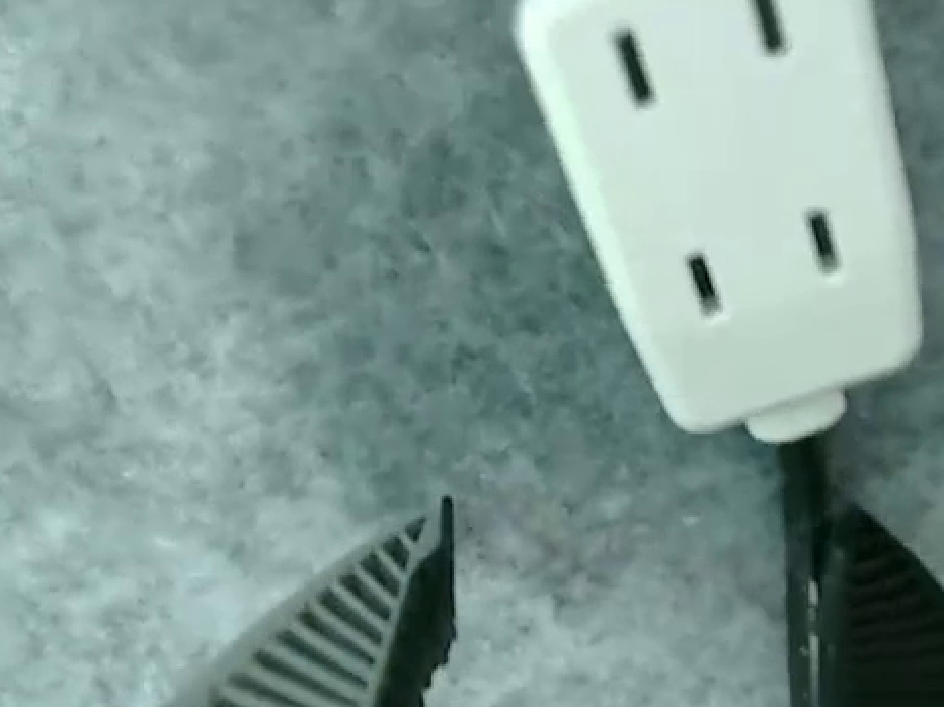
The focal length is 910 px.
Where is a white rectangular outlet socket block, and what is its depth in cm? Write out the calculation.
Pixel: (705, 61)
Edges: (588, 227), (892, 122)
Apparent size = √((892 − 588)² + (227 − 122)²) = 322 px
Real size ≈ 3.0 cm
Depth = focal length × real size / apparent size = 910 × 3.0 / 322 = 8.5 cm
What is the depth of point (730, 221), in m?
0.088
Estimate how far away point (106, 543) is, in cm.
12.3
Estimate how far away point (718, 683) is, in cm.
12.9
